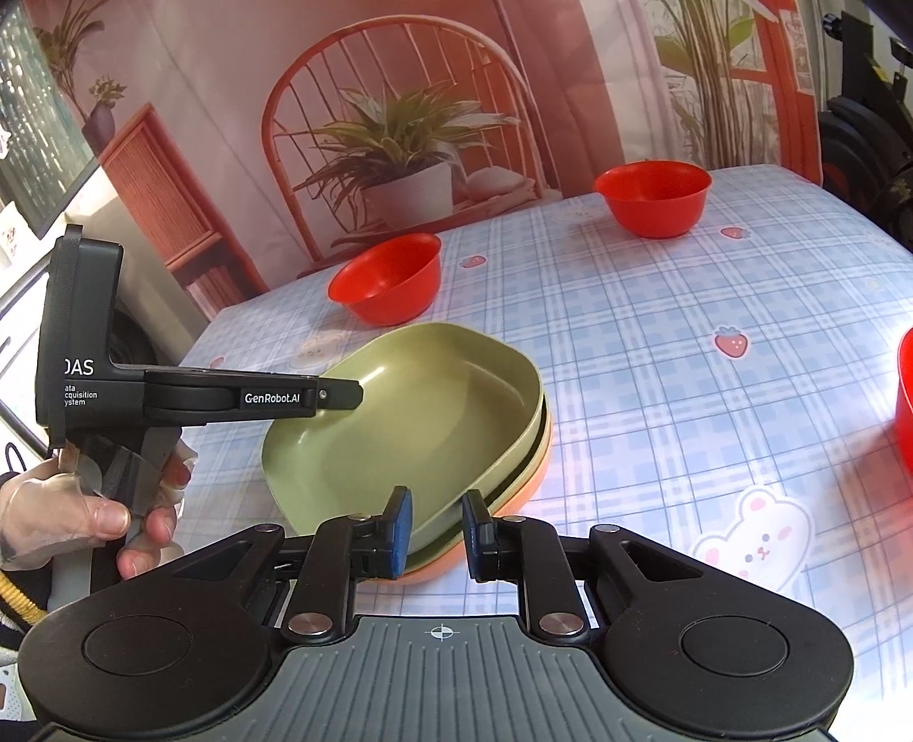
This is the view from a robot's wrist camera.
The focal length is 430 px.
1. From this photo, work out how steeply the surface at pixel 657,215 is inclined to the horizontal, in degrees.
67
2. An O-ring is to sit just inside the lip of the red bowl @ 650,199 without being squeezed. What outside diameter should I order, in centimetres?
11.0
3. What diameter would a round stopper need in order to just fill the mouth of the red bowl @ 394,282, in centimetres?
10.5
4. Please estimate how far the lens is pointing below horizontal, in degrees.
38
